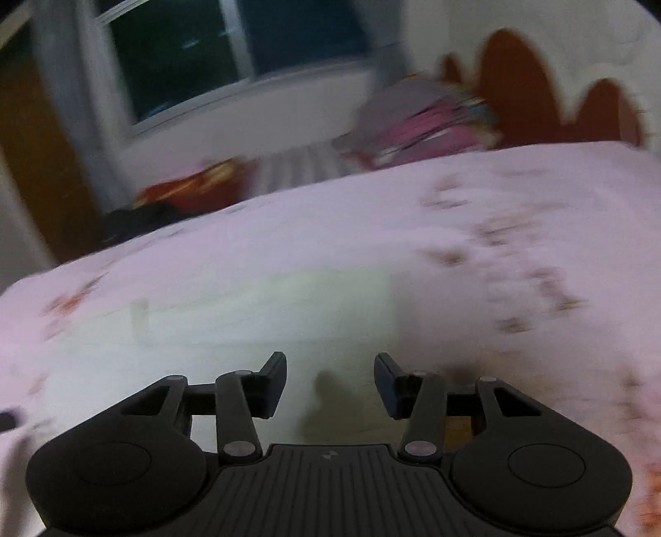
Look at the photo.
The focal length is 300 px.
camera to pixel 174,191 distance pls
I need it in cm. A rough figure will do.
I'd say 123 cm.
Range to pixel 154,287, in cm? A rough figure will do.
About 35 cm.
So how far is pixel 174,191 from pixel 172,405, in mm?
That's roughly 1409 mm.
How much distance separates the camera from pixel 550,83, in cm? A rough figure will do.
The camera is 69 cm from pixel 550,83.
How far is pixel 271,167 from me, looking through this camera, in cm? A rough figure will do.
Estimated at 148 cm.
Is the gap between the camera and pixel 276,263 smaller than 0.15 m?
no
